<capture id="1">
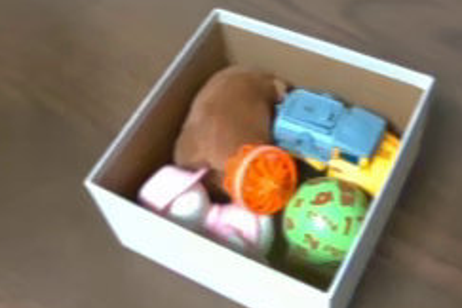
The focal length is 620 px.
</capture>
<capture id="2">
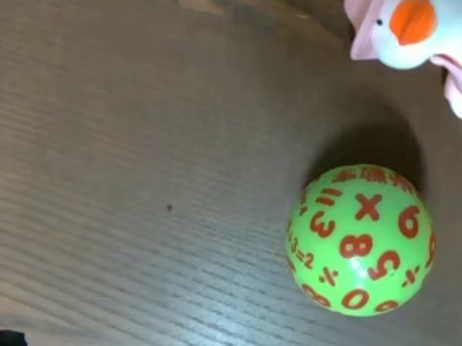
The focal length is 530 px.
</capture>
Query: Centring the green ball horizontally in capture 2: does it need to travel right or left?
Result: left
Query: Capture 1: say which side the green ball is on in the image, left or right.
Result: right
